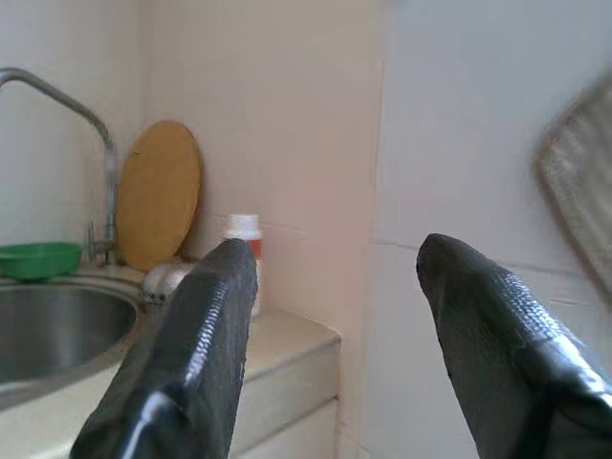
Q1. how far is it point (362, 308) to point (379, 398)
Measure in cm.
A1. 10.1 cm

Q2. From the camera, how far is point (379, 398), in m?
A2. 0.435 m

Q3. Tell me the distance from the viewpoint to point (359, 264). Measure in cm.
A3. 44.9 cm

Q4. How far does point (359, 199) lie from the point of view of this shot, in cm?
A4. 44.7 cm

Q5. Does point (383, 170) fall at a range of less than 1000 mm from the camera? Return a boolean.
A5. true

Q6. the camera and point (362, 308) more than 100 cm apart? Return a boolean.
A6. false

